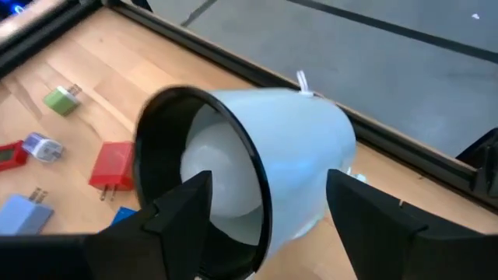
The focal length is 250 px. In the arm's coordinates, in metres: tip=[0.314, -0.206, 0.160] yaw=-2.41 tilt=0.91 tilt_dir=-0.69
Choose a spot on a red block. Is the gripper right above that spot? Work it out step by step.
Red block: pixel (111, 173)
Spot straight below the gripper: (271, 181)
Gap right in the image: about -0.200 m
Gap up in the image: about 0.076 m
Image right, in the arm's axes = (cos(yaw), sin(yaw)) = (cos(-2.41), sin(-2.41)) = (-0.744, -0.668)
Image up, in the arm's axes = (-sin(yaw), cos(yaw)) = (0.668, -0.744)
Move = gap right * image right + gap up * image up = -0.200 * (-0.744, -0.668) + 0.076 * (0.668, -0.744) = (0.200, 0.077) m
Target = tip + move = (0.314, -0.206) + (0.200, 0.077) = (0.514, -0.129) m
Length of the move = sqrt(0.200^2 + 0.077^2) = 0.214 m
Lined up (within 0.02 m)? 0.214 >= 0.02, so no
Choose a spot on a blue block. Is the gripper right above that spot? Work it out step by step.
Blue block: pixel (25, 215)
Spot straight below the gripper: (271, 181)
Gap right in the image: about -0.297 m
Gap up in the image: about 0.031 m (as if seen from straight overhead; perspective puts the point's pixel below the landing spot)
Image right, in the arm's axes = (cos(yaw), sin(yaw)) = (cos(-2.41), sin(-2.41)) = (-0.744, -0.668)
Image up, in the arm's axes = (-sin(yaw), cos(yaw)) = (0.668, -0.744)
Move = gap right * image right + gap up * image up = -0.297 * (-0.744, -0.668) + 0.031 * (0.668, -0.744) = (0.242, 0.175) m
Target = tip + move = (0.314, -0.206) + (0.242, 0.175) = (0.556, -0.031) m
Length of the move = sqrt(0.242^2 + 0.175^2) = 0.299 m
Lined up (within 0.02 m)? 0.299 >= 0.02, so no
